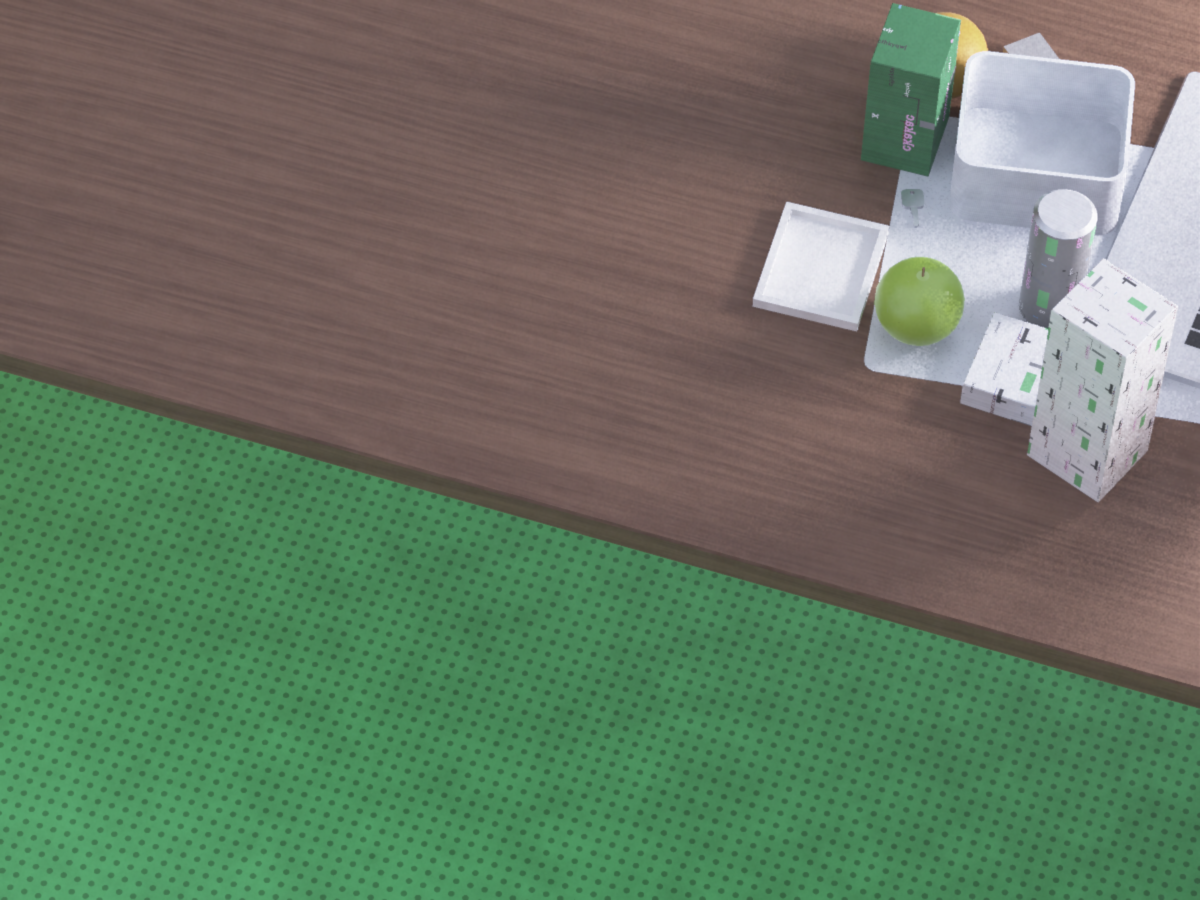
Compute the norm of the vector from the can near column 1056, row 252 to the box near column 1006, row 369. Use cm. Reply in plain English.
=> The distance of the can near column 1056, row 252 from the box near column 1006, row 369 is about 11 centimetres.
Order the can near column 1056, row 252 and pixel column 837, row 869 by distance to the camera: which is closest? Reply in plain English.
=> Comparing how far the can near column 1056, row 252 and pixel column 837, row 869 are from the camera, the nearer is the can near column 1056, row 252.
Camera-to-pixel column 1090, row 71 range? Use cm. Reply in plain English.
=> The distance from the camera to pixel column 1090, row 71 is 354 centimetres.
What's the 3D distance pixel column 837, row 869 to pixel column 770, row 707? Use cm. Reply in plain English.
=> Between pixel column 837, row 869 and pixel column 770, row 707, the distance is 19 centimetres.
